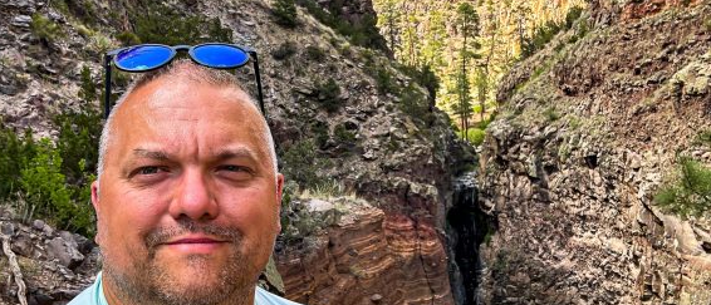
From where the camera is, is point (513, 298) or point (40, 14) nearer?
point (40, 14)

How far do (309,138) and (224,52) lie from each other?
2234cm

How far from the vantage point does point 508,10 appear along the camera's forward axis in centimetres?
7988

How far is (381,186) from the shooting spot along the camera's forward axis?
23.2m

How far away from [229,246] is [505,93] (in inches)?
1498

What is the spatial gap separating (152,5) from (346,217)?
13.7 m

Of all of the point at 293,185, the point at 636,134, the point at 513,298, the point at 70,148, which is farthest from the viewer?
the point at 513,298

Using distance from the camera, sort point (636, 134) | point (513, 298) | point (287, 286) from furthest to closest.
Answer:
point (513, 298)
point (636, 134)
point (287, 286)

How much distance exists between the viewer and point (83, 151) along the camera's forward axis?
760 centimetres

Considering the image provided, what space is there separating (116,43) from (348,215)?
6213mm

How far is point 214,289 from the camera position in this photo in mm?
1604

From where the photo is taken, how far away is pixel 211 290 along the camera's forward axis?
63.0 inches

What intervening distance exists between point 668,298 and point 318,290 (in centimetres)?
1512

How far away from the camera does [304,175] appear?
20.0 m

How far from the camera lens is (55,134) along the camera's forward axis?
325 inches

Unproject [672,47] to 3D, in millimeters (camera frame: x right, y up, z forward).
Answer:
(12302, 4090, 24415)

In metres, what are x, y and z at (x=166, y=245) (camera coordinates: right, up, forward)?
(-0.49, -0.24, 1.59)

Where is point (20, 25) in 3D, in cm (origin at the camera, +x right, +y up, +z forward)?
(-556, 211, 1030)

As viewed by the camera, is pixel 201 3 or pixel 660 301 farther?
pixel 201 3

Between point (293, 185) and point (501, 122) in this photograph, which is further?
point (501, 122)

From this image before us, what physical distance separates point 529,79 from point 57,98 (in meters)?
30.5

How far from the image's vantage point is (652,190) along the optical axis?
21.8 metres

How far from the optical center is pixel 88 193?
641cm
